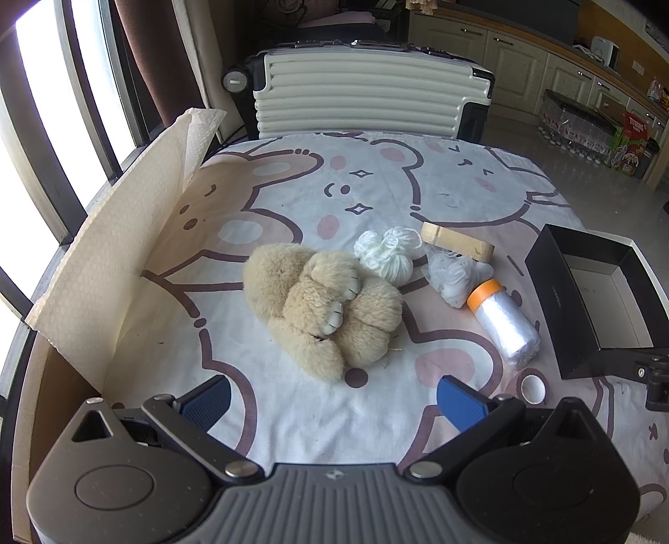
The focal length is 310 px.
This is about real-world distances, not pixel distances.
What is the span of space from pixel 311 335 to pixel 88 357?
0.24 metres

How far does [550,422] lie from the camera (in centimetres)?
6.9

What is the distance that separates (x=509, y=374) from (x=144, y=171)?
473 mm

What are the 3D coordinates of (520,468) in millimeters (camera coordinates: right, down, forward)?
(42, 37, 54)

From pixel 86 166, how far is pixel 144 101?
7.94 inches

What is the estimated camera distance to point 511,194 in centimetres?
46.2

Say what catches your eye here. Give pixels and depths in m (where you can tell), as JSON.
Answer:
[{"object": "cartoon sheet", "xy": [292, 414], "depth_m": 0.262}, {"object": "mesh puff", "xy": [453, 278]}, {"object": "wood block", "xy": [458, 245], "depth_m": 0.334}, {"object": "yarn ball", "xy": [386, 255], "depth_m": 0.317}, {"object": "film roll", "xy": [504, 322]}, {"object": "bear", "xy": [322, 307], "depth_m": 0.249}]

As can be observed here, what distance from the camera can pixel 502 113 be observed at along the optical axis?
1180mm

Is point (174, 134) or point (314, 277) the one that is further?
point (174, 134)

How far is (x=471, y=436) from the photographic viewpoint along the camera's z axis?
0.235 feet

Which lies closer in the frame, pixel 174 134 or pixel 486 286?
pixel 486 286

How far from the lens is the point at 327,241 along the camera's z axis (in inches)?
15.04

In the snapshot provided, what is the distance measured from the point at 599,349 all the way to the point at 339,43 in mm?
675

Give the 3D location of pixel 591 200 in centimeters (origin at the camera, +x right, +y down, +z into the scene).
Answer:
(95.4, -38.9, 80.9)

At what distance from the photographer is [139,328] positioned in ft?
1.06

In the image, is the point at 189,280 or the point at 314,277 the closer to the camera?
the point at 314,277

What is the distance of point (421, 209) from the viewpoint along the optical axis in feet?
1.39

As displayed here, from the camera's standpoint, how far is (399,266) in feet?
1.04
